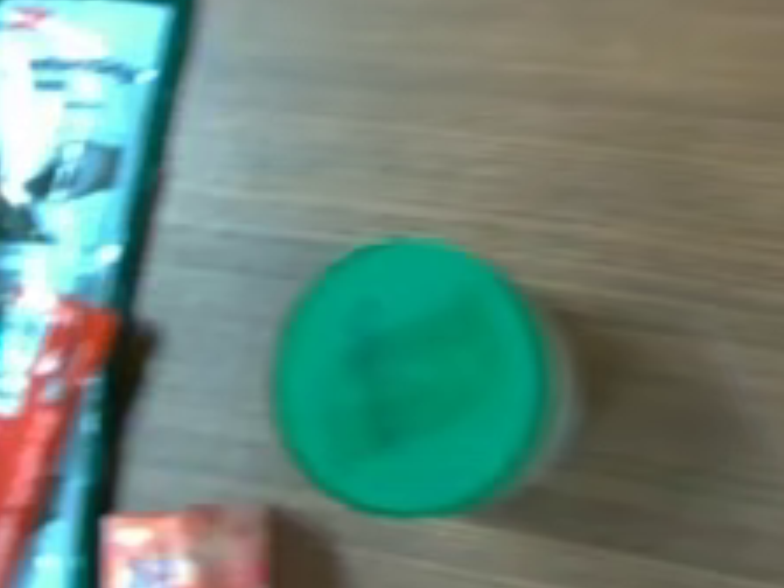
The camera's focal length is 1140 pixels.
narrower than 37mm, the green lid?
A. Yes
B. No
B
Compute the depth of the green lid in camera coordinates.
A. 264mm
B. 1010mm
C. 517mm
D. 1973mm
A
